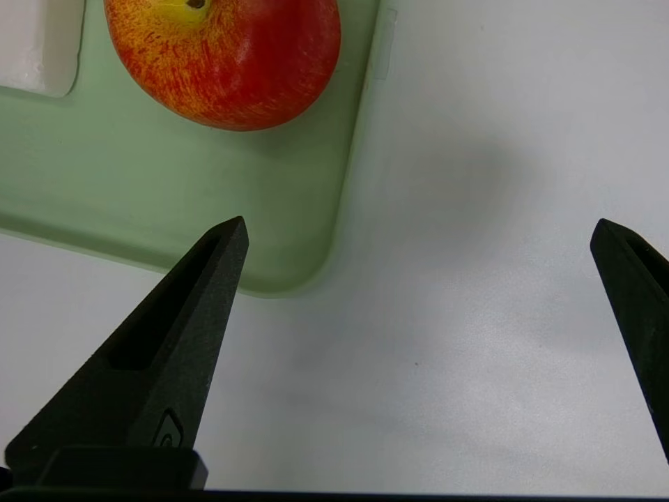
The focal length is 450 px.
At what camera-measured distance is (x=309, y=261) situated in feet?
0.732

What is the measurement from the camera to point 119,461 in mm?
58

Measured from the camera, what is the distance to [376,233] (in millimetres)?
216

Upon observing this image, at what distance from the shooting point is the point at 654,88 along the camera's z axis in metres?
0.181

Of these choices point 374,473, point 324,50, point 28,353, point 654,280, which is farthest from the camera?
point 28,353

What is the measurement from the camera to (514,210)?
0.200m

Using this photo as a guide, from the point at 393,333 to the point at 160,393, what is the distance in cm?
15.7

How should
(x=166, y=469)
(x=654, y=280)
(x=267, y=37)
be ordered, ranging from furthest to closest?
(x=267, y=37) > (x=654, y=280) > (x=166, y=469)

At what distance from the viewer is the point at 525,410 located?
210mm

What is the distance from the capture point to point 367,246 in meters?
0.217

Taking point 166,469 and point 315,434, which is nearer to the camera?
point 166,469

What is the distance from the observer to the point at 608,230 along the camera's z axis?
10.4cm

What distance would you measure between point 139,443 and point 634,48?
0.737 feet

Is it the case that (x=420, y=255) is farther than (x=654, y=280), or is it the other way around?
(x=420, y=255)

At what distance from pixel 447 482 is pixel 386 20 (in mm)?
224

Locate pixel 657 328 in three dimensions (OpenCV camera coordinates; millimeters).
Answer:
(63, 15, 82)

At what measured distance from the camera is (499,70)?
195 millimetres

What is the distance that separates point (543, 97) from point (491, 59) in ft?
0.094

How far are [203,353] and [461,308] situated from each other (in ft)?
0.480

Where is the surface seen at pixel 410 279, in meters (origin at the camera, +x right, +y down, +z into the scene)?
(0.037, 0.014, 0.215)

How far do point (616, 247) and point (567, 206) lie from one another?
105 mm

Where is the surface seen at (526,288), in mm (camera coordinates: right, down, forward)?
(90, 18, 203)
